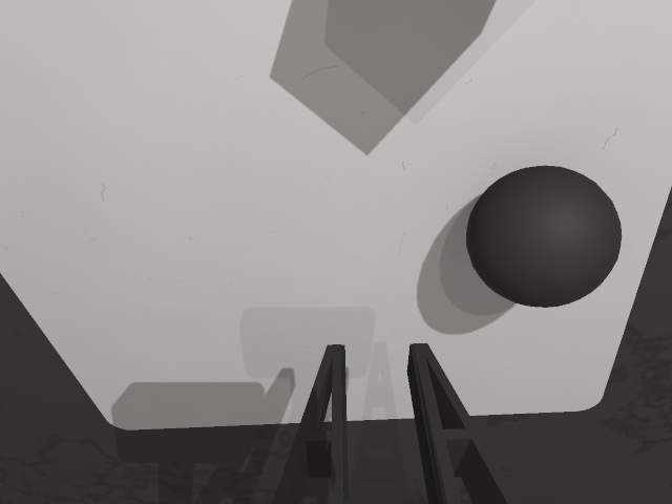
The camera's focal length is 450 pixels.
Determine whether the spot at pixel column 268, row 79 is located at a distance greater than 20 centimetres from the camera. (Y/N) N
Determine whether the ball at column 544, row 236 is located at a distance greater than 8 centimetres from the camera. (Y/N) Y
Determine whether the spot at pixel column 616, row 330 is located at a distance greater than 10 centimetres from the camera. (Y/N) Y
Determine whether the spot at pixel column 192, row 488 is located at a distance greater than 10 centimetres from the camera. (Y/N) Y
Determine whether the spot at pixel column 140, row 137 is located at a distance greater than 31 centimetres from the camera. (Y/N) N
Determine whether the spot at pixel column 618, row 479 is located at a distance greater than 40 centimetres from the camera. (Y/N) N
how far away is the spot at pixel column 59, row 192 from the camera in this shot 16.2 centimetres
